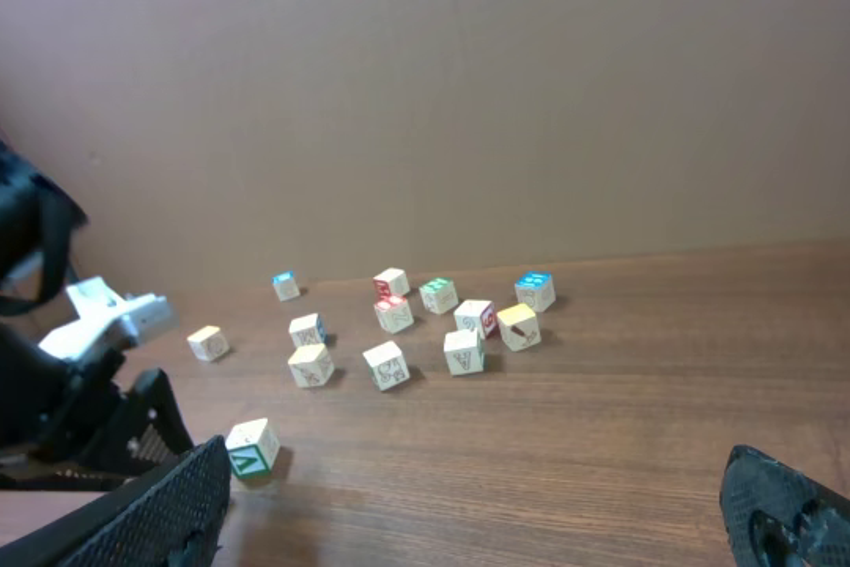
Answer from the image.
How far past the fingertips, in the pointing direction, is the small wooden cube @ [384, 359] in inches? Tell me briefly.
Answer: Still 12.5 inches.
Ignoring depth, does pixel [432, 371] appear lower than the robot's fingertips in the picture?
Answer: No.
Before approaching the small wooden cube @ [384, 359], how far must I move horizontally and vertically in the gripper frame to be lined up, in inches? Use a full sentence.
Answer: It's 3.3 inches left and 7.2 inches down in the gripper's frame.
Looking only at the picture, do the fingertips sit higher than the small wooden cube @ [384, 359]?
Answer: No.
